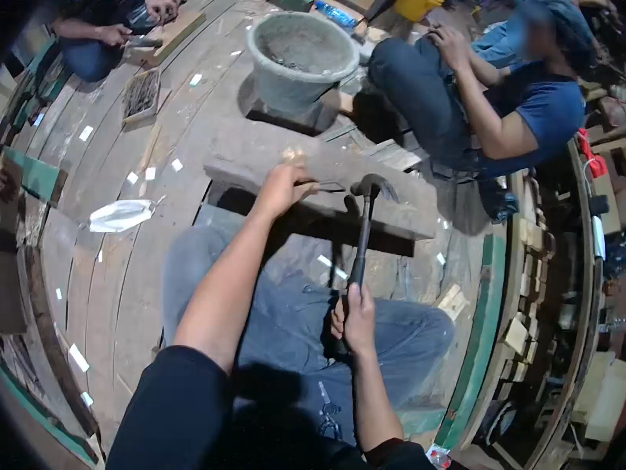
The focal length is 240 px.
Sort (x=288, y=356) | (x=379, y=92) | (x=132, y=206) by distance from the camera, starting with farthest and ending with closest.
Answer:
(x=379, y=92)
(x=132, y=206)
(x=288, y=356)

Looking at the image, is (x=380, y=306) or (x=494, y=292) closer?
(x=380, y=306)

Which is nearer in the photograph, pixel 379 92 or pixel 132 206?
pixel 132 206

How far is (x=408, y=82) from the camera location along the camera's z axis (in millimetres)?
456

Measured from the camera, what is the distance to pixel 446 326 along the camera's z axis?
16.51 inches

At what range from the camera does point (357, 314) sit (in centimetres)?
37.1

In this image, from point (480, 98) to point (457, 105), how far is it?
0.104 metres

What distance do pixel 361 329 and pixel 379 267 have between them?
325mm

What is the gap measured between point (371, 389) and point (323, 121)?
0.691 metres

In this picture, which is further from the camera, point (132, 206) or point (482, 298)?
point (482, 298)

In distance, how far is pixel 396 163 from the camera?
0.639 meters

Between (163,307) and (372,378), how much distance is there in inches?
14.23

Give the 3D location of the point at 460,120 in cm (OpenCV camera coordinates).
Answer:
(42.8, -33.8, 54.6)

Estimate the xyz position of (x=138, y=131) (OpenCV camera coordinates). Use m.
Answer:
(-0.506, -0.289, 0.502)

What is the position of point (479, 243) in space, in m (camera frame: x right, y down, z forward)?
(0.691, 0.039, 0.823)

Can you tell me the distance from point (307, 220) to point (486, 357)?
890mm

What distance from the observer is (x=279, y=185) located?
38.6 cm

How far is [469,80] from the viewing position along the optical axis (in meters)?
0.417

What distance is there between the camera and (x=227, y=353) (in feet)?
0.731

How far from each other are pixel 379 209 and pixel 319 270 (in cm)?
21.4

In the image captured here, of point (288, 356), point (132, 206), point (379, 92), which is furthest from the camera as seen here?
point (379, 92)

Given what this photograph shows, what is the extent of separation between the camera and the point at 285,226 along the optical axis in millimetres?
580

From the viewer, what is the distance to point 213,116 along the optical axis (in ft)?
1.880
